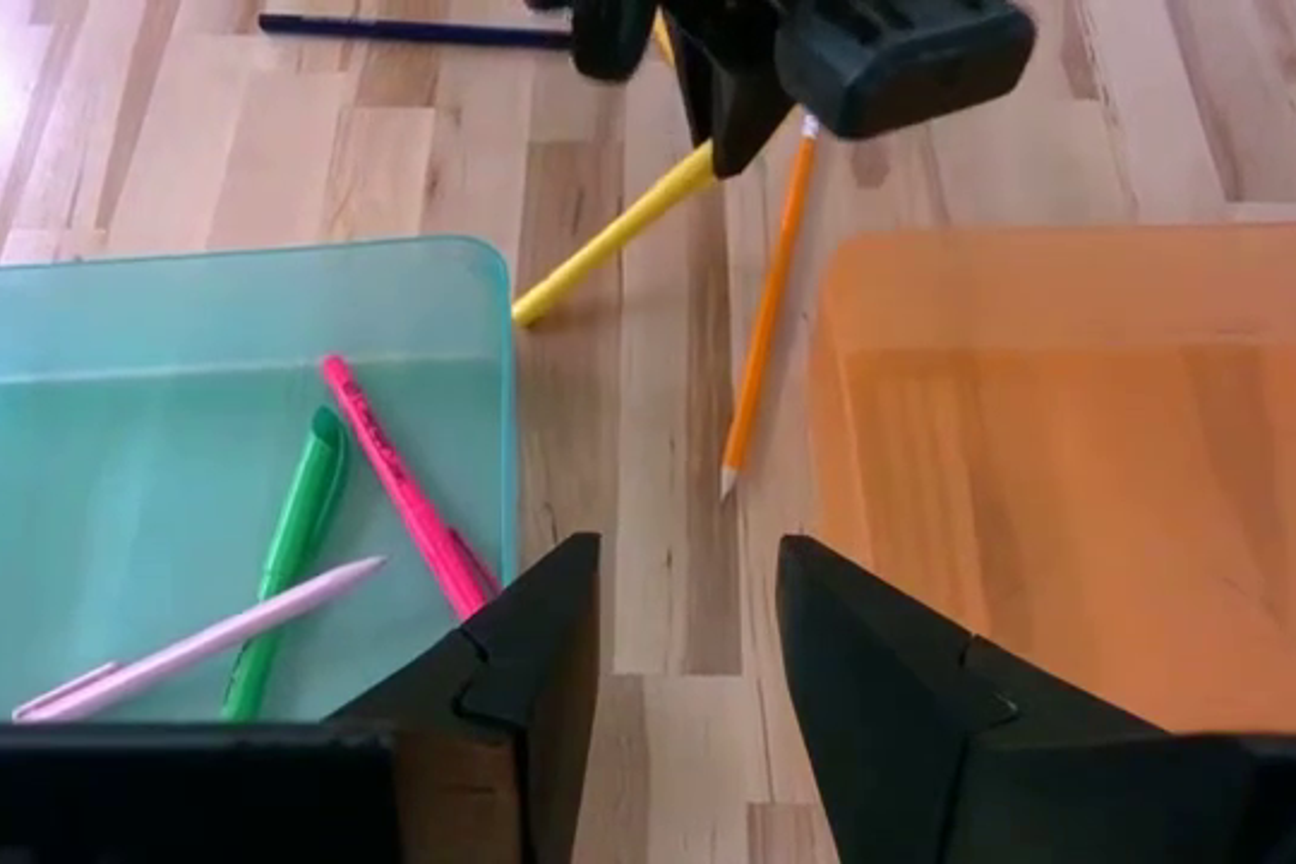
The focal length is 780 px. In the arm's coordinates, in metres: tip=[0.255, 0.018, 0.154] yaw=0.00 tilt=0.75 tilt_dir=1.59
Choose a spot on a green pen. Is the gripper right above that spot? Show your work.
Green pen: at (325, 454)
Going straight down, the gripper lands at: (671, 685)
Offset right in the image ~ -0.126 m
Offset up in the image ~ 0.081 m
Image right, in the arm's axes = (cos(yaw), sin(yaw)) = (cos(0.00), sin(0.00)) = (1.000, 0.000)
Image up, in the arm's axes = (-sin(yaw), cos(yaw)) = (0.000, 1.000)
Move = offset right * image right + offset up * image up = -0.126 * (1.000, 0.000) + 0.081 * (0.000, 1.000) = (-0.126, 0.081) m
New position = tip + move = (0.255, 0.018) + (-0.126, 0.081) = (0.129, 0.099) m
Distance to move = sqrt((-0.126)**2 + 0.081**2) = 0.150 m
Lined up (within 0.02 m)? 0.150 >= 0.02, so no
